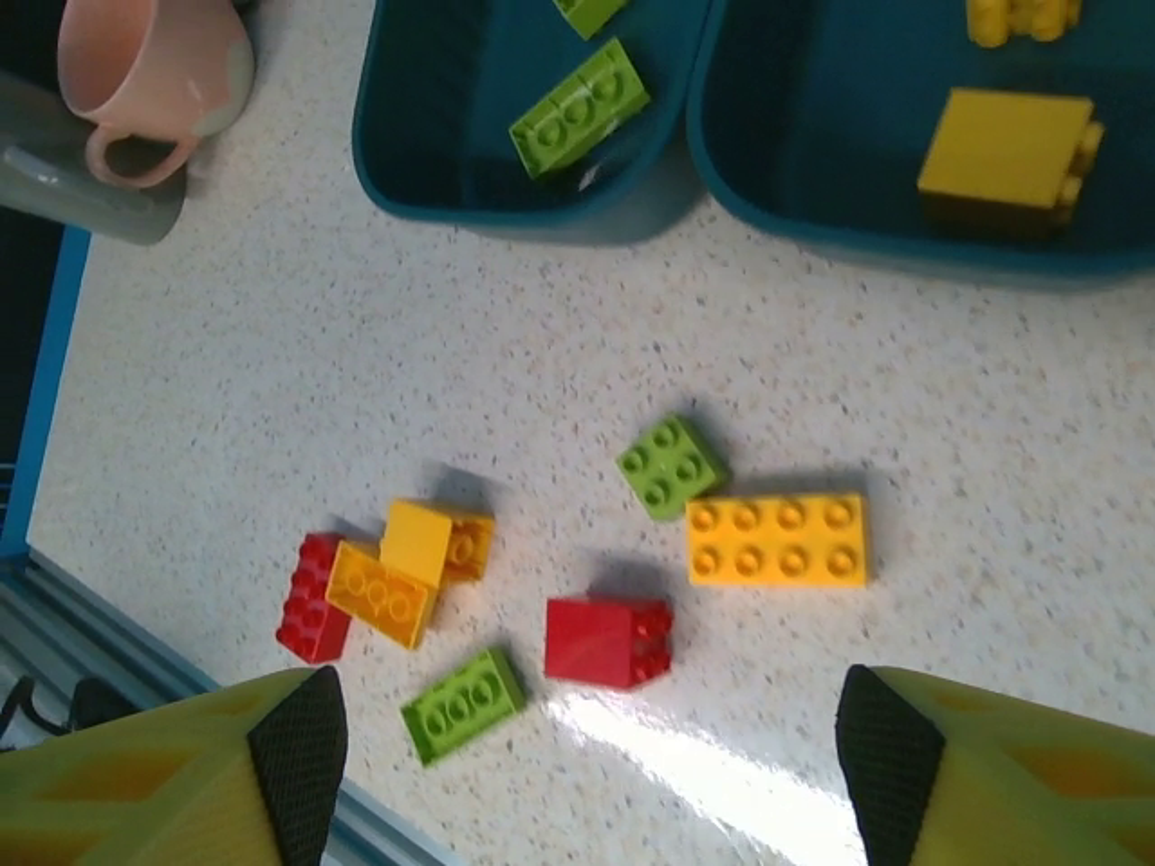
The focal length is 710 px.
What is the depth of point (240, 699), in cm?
8.0
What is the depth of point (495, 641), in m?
0.332
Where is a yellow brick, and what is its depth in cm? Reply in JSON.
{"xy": [776, 540], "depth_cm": 25.0}
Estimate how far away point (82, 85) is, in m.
0.451
